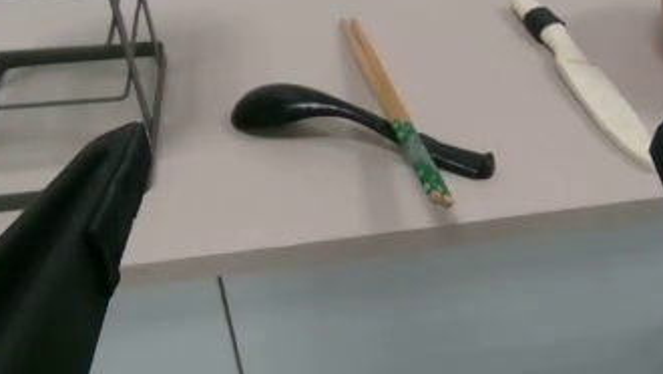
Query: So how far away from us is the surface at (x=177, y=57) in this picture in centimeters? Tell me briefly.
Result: 49.1 centimeters or so.
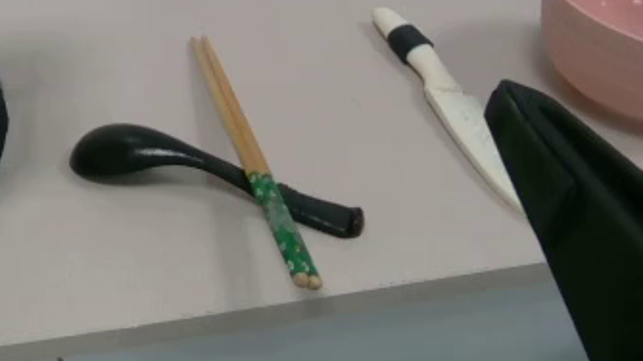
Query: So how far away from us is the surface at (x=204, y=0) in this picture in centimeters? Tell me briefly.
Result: 49.2 centimeters or so.
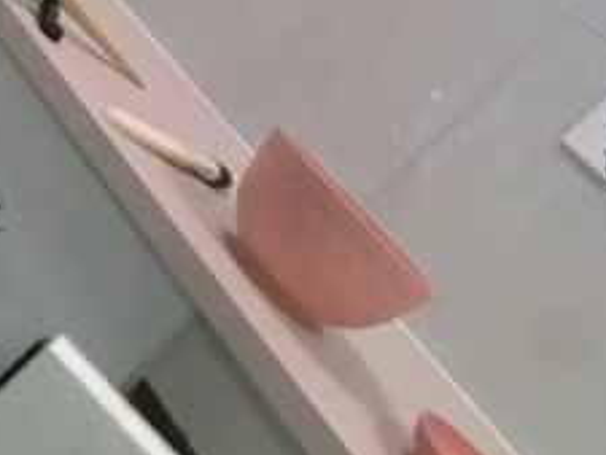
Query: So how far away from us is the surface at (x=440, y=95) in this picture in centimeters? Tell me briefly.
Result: 111.4 centimeters or so.
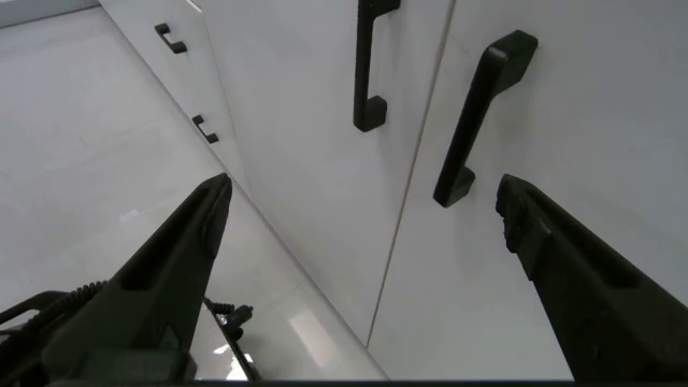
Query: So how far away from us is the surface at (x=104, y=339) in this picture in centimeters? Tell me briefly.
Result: 6.4 centimeters or so.
